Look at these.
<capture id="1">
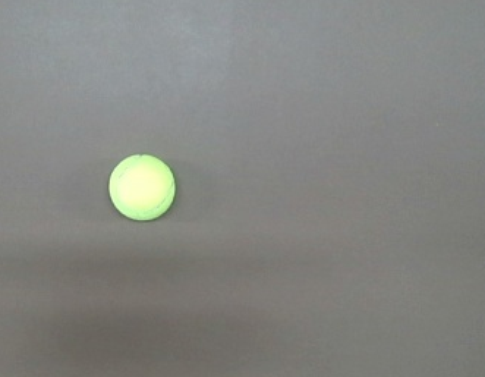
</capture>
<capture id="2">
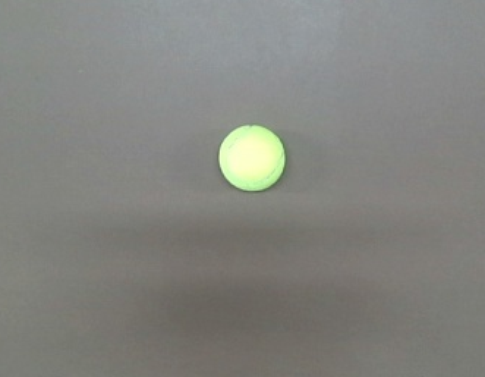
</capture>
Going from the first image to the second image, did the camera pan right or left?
left
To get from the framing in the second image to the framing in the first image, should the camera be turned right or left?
right
